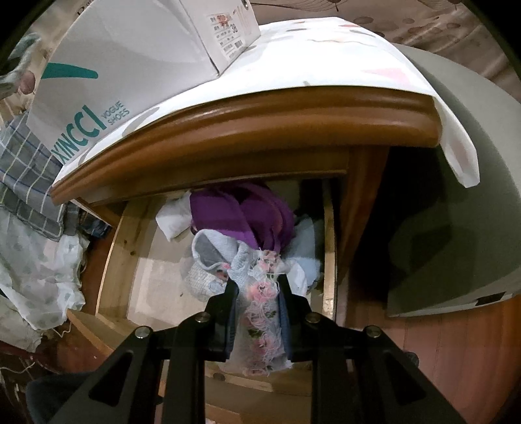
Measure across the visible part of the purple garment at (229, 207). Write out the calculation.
Physical size ~ 11.3 cm
Opposite edges: (191, 194), (292, 229)
Size in the image = sqrt((292 - 191)**2 + (229 - 194)**2) = 107 px
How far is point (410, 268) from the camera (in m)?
0.246
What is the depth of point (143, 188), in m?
0.192
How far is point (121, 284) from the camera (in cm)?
30.3
